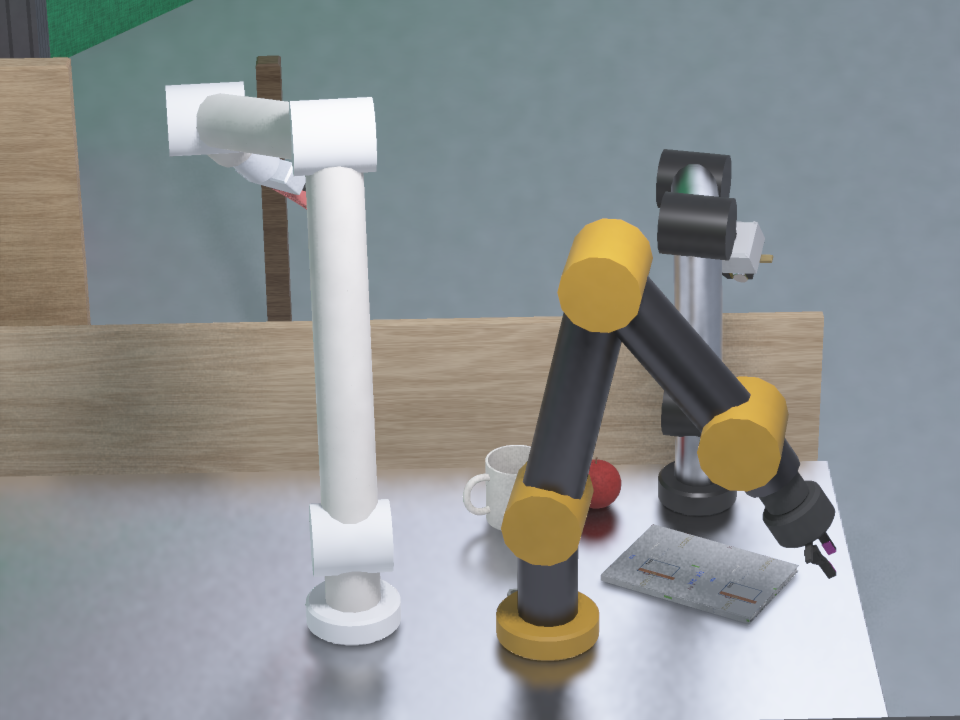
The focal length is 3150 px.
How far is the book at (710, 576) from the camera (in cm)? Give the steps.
True size: about 21.5 cm
Edges: (624, 551), (775, 595)
Size in pixels = sqrt((775 - 624)^2 + (595 - 551)^2) = 157 px
Depth = focal length * true size / size in pixels = 3150 * 21.5 / 157 = 431.4 cm
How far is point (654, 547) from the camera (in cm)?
413.7
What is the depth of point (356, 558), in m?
3.906
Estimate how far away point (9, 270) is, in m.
4.841
